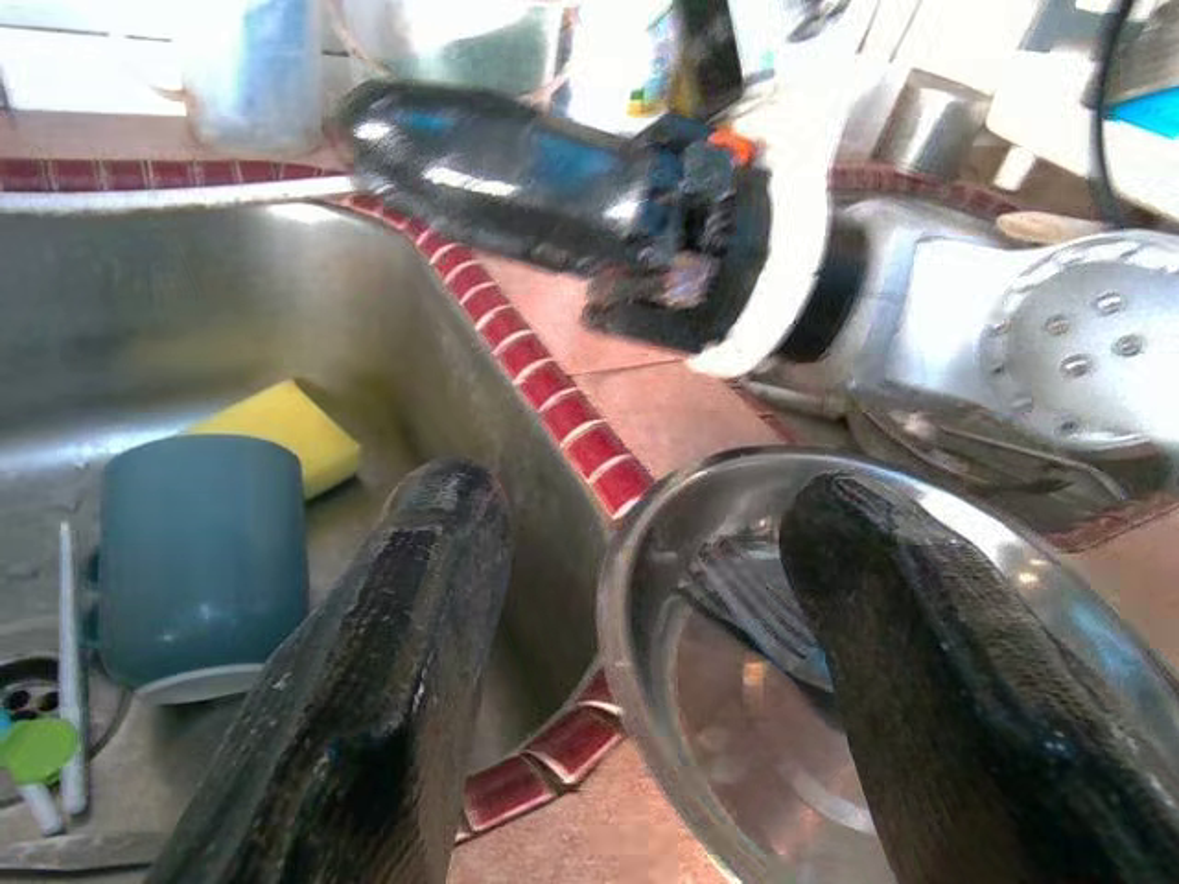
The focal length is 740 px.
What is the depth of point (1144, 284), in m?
0.172
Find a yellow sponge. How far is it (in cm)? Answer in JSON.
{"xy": [295, 426], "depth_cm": 40.3}
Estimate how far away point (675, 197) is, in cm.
17.0
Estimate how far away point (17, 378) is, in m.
0.355
